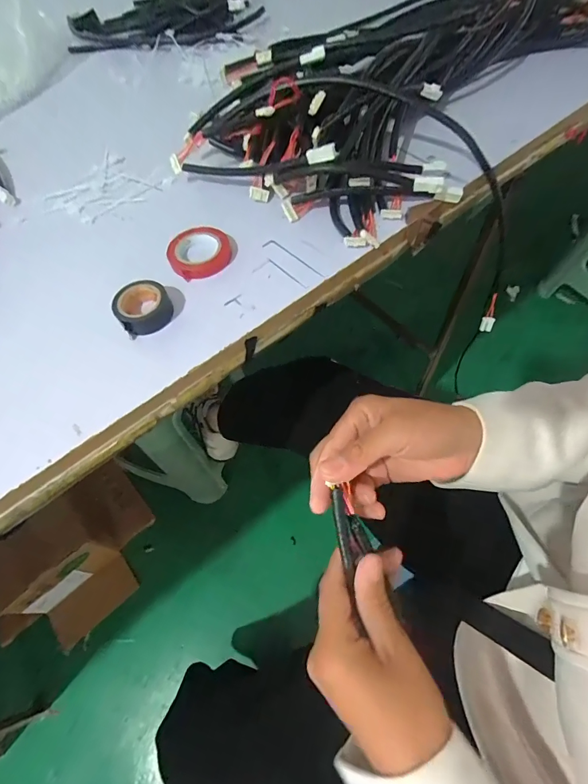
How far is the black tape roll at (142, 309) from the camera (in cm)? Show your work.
Opposite edges: (118, 320), (168, 295)
Real span ≈ 4.9 cm
Span in the image = √((168 - 118)² + (320 - 295)²) = 56 px
Focal length ≈ 380 px
Depth = focal length × real span / span in the image = 380 × 4.9 / 56 = 33.3 cm
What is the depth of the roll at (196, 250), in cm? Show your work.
Opposite edges: (166, 253), (233, 253)
Real span ≈ 6.4 cm
Span in the image = 233 - 166 = 67 px
Depth = focal length × real span / span in the image = 380 × 6.4 / 67 = 36.3 cm
